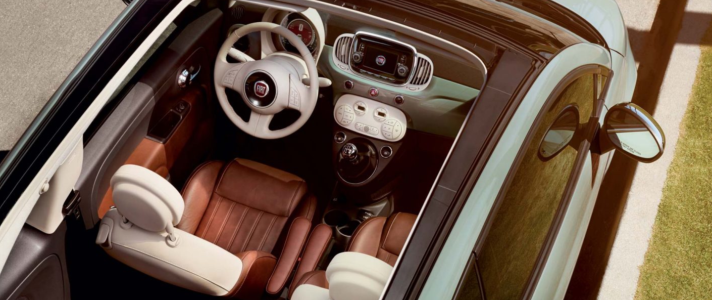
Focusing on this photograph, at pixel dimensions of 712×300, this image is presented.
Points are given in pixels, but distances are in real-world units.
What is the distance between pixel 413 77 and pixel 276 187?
856 millimetres

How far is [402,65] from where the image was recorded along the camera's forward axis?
256 centimetres

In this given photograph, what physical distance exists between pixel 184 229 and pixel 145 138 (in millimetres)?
457

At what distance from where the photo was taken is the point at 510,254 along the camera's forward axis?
1.81m

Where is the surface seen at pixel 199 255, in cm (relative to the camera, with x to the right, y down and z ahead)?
(-55, 37, 188)

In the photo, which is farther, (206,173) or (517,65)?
(206,173)

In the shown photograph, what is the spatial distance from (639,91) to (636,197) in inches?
33.4

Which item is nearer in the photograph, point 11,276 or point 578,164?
point 11,276

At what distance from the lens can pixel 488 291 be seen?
65.7 inches

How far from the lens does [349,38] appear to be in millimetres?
2633

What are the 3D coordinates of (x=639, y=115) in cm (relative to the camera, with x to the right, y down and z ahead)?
(104, -13, 198)

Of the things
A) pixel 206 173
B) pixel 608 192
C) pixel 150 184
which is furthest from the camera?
pixel 608 192

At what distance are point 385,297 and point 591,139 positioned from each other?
1.21 meters

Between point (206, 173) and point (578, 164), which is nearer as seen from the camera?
point (578, 164)

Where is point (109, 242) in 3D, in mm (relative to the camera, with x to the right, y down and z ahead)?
(-870, 327, 1891)

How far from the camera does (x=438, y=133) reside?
110 inches

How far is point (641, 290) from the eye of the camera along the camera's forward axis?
2820 mm

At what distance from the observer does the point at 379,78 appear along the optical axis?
105 inches

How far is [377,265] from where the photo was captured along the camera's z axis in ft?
5.17

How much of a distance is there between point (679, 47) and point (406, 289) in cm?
308

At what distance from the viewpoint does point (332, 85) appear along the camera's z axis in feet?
9.28

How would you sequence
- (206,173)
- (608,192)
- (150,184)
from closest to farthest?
(150,184), (206,173), (608,192)

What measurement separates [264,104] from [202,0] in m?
0.64
